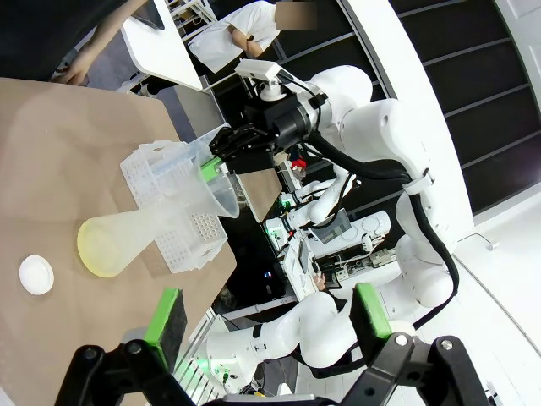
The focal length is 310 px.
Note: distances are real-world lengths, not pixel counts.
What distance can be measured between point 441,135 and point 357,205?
1.693 metres

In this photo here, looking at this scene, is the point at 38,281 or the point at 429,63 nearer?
the point at 38,281

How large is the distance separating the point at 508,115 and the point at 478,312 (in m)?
3.237

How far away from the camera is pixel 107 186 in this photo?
54.0 cm

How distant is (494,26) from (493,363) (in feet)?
15.738

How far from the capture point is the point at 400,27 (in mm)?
3604

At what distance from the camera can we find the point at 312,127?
46.0 cm

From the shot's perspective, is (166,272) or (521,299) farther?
(521,299)

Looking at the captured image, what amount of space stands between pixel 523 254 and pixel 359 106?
13.962ft

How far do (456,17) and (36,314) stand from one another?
17.805 feet

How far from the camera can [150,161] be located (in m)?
0.661

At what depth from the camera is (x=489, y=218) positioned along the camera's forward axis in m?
4.190

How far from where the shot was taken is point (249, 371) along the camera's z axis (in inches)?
32.52

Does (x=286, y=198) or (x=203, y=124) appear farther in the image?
(x=203, y=124)

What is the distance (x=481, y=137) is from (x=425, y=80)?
51.35 inches

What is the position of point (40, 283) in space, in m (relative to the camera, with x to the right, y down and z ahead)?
(-0.303, 0.100, 0.319)

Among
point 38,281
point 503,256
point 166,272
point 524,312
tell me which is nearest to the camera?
point 38,281

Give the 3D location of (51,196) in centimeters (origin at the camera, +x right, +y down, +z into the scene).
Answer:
(-34.0, -1.9, 39.7)

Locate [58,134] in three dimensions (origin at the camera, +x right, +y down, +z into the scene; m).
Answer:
(-0.374, -0.132, 0.445)

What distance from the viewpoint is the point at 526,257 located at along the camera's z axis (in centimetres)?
299.4

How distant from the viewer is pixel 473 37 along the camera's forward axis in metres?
3.441

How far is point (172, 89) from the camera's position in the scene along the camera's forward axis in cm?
329.4

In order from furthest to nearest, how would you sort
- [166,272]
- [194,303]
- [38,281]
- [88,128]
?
[194,303], [166,272], [88,128], [38,281]
